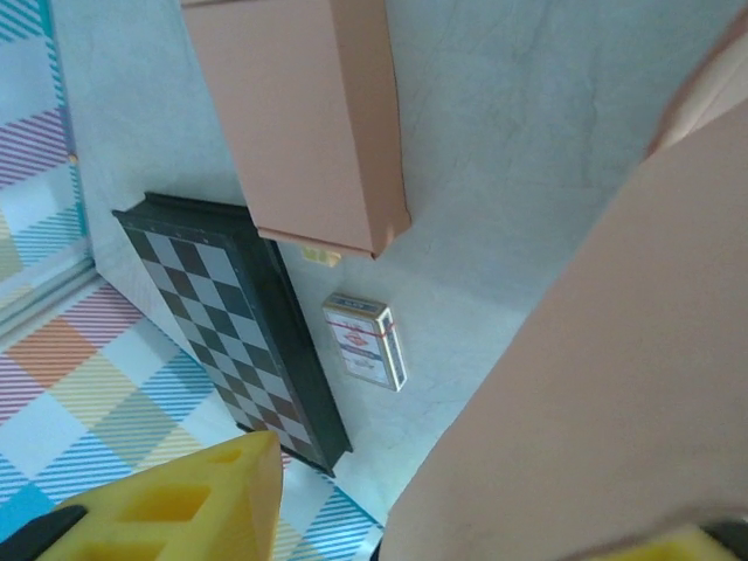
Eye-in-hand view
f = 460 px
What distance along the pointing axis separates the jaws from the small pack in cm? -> 25.9 cm.
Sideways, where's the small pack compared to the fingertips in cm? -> 0.6 cm to the left.
